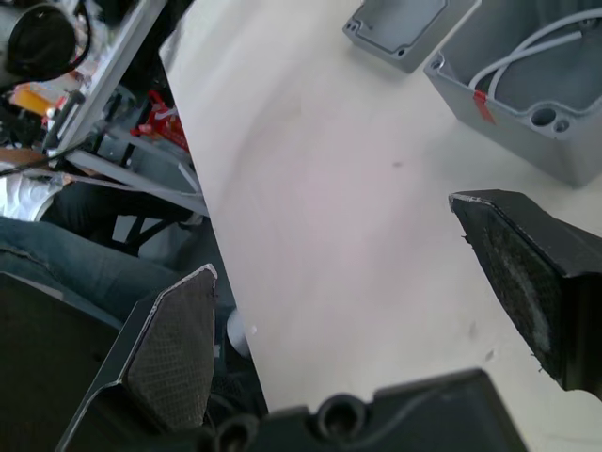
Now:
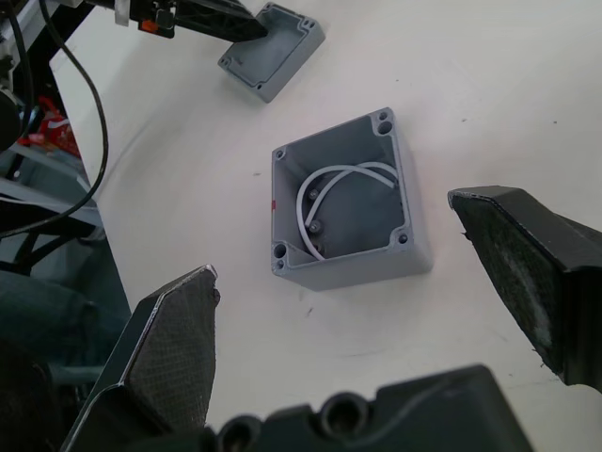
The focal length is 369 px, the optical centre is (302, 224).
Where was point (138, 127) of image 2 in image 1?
[251, 110]
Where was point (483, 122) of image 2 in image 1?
out of view
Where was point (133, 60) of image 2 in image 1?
[243, 39]
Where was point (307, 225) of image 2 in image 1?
hidden
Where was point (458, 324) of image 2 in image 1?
out of view
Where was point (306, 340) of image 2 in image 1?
hidden
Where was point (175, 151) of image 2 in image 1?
[294, 135]
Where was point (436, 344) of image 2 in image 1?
out of view
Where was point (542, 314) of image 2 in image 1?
on the gripper
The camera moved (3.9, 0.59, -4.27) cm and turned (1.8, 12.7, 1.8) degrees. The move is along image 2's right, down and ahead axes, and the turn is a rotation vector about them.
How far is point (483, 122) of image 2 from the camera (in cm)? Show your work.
Match in image 1: out of view, so can't triangulate
Estimated depth ≈ 21.0 cm
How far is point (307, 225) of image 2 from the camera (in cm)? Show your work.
Match in image 1: hidden, so can't triangulate
Estimated depth ≈ 21.8 cm
